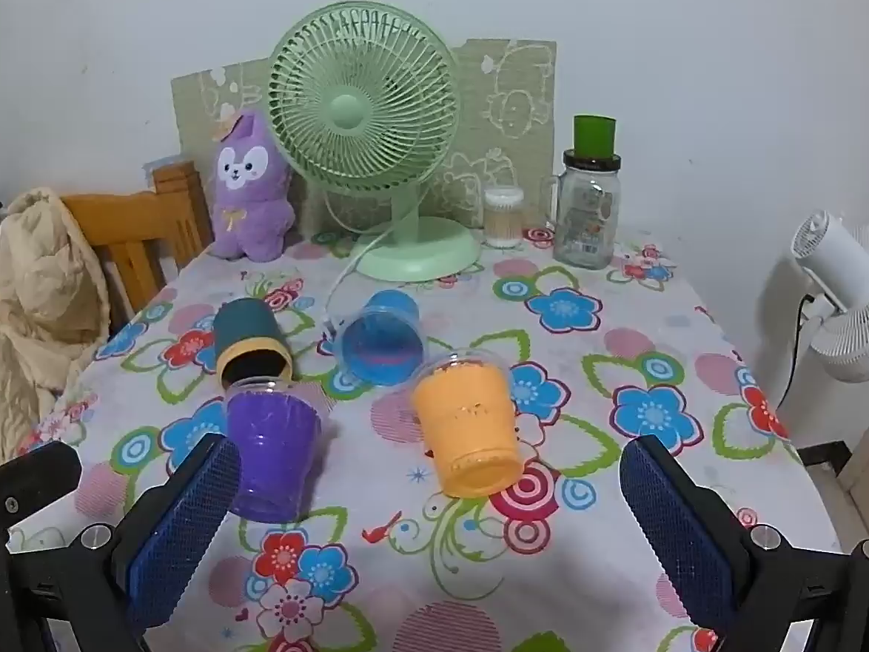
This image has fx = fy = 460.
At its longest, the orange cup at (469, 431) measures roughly 10 cm.
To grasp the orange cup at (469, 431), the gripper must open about 6 cm.
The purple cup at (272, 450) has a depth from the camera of 26 cm.
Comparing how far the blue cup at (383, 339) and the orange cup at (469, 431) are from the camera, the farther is the blue cup.
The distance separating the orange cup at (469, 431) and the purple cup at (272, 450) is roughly 12 cm.
